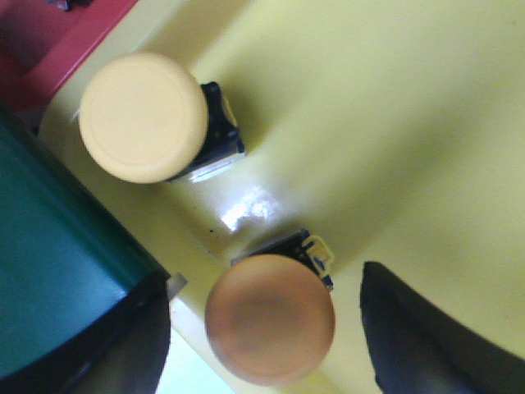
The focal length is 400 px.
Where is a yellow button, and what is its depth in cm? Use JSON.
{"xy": [270, 318], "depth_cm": 11.2}
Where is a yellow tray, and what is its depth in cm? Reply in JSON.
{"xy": [394, 123], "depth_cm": 18.7}
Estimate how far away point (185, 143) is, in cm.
11.8
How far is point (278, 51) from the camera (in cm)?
19.2
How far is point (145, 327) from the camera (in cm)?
9.3
